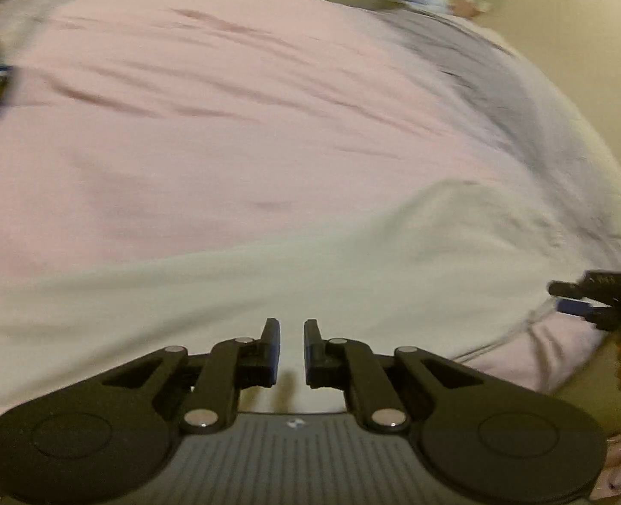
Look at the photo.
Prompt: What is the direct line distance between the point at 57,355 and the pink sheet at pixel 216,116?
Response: around 31.5 cm

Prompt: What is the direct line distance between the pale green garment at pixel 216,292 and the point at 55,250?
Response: around 14.1 cm

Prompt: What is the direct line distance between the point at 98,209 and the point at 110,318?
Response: around 10.4 cm

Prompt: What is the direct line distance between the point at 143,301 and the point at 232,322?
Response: around 6.6 cm

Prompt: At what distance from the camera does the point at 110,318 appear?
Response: around 18.6 cm

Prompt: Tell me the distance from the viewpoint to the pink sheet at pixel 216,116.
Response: around 35.5 cm

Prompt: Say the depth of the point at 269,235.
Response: around 27.6 cm

